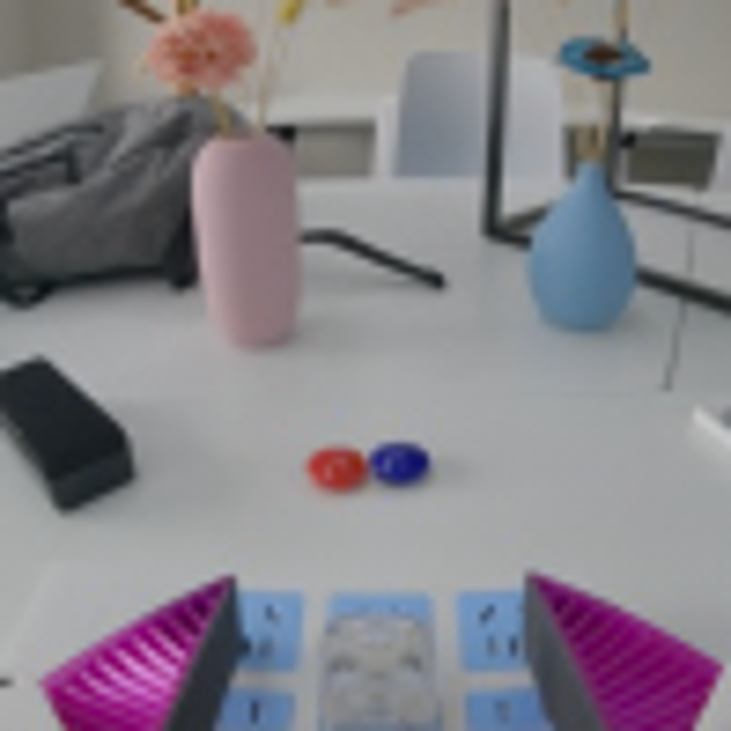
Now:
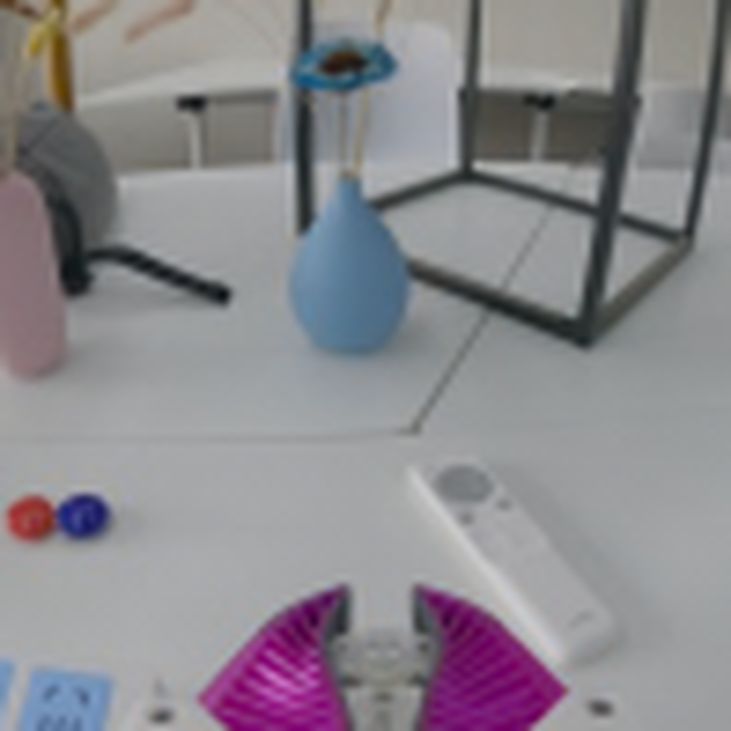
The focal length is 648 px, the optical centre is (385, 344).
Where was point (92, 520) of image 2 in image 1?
[405, 468]
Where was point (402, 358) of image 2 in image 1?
[628, 334]
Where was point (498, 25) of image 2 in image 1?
hidden
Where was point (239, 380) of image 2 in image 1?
[493, 349]
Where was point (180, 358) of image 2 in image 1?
[421, 332]
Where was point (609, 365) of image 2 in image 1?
out of view
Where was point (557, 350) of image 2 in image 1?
out of view
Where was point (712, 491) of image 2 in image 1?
out of view
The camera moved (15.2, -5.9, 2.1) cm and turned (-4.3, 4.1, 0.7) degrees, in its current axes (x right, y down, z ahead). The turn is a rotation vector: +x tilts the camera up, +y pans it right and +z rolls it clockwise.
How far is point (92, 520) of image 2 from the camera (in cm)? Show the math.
In image 1: (405, 468)
Lens distortion: too large to triangulate
Depth by eye ≈ 32.0 cm
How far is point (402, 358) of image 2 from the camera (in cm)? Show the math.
In image 1: (628, 334)
Lens distortion: too large to triangulate
Depth by eye ≈ 50.0 cm
